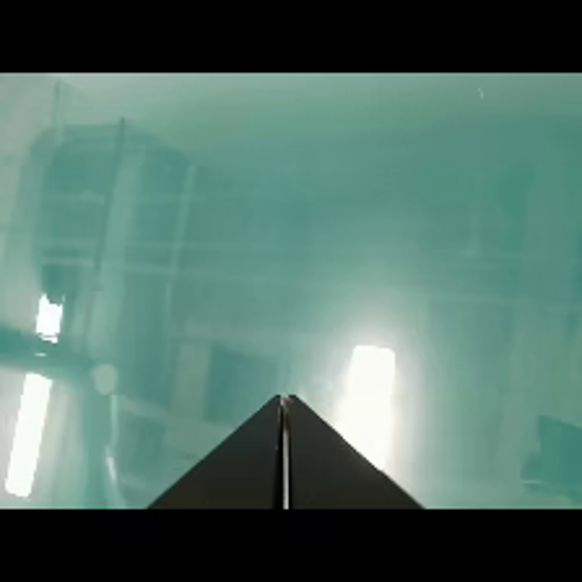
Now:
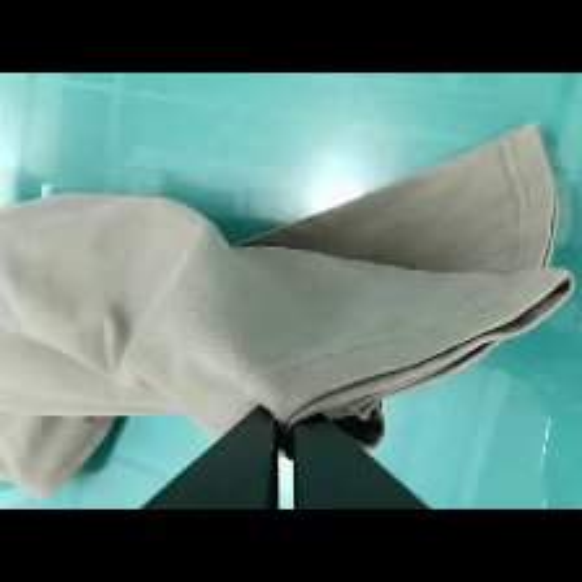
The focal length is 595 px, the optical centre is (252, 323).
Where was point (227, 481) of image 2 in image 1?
on the gripper
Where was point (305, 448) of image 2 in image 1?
on the gripper
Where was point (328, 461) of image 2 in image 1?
on the gripper
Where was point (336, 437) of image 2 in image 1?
on the gripper
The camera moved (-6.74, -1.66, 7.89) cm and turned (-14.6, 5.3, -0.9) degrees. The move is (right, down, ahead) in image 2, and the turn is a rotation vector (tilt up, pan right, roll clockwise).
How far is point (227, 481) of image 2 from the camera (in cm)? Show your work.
In image 1: it moves with the camera, so can't triangulate
Estimated depth ≈ 11.3 cm
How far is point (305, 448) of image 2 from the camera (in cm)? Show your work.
In image 1: it moves with the camera, so can't triangulate
Estimated depth ≈ 13.6 cm
